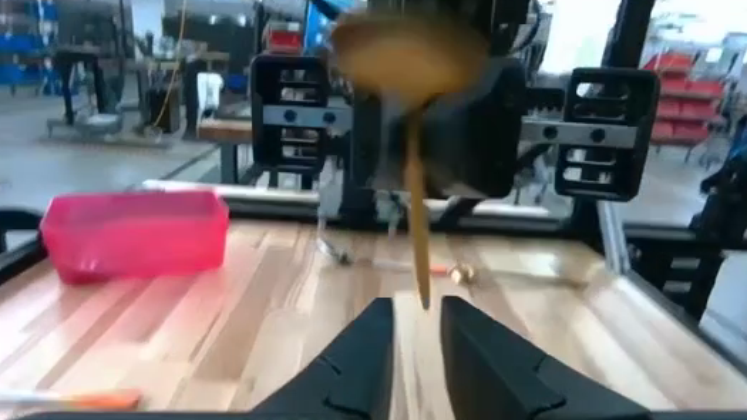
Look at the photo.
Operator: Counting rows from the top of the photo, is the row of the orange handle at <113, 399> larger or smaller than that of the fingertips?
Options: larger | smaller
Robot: larger
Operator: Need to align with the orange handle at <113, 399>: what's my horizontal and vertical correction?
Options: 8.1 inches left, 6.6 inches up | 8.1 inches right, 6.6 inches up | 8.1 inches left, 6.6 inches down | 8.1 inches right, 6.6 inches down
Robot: 8.1 inches left, 6.6 inches down
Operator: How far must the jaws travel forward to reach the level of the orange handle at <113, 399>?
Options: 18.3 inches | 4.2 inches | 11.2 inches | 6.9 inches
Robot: 6.9 inches
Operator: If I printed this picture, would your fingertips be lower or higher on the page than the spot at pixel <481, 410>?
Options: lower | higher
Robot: higher
